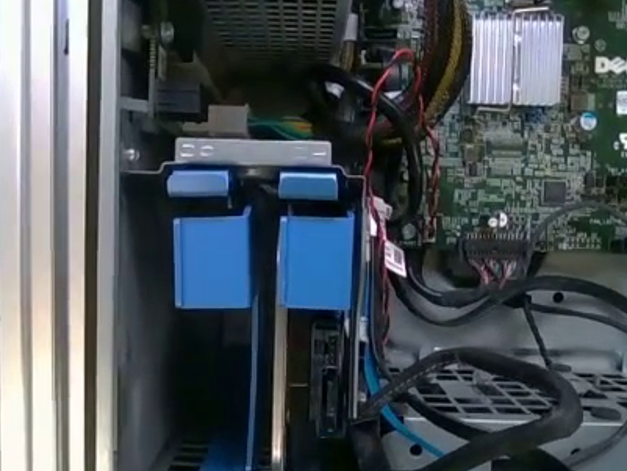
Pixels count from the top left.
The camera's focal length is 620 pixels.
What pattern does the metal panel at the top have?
It has a grid of small ventilation holes.
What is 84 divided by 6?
84 divided by 6 is 14.
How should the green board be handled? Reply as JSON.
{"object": "green circuit board", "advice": "Switch off the power, ground yourself and hold it only by the edges"}
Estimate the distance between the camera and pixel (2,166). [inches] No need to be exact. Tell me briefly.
Somewhere near 13 inches.
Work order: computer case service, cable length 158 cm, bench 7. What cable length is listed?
158 cm
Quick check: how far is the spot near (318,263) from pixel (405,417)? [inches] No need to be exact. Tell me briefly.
Around 3 inches, point to point.
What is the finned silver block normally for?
Cooling a chip
